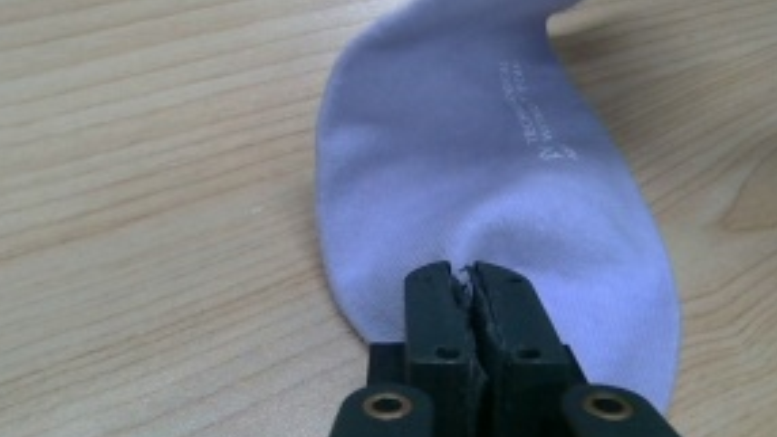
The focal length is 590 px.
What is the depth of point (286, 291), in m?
0.124
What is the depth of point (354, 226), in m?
0.118
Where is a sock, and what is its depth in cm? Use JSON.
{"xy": [476, 172], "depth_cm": 13.2}
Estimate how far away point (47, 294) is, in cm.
11.6
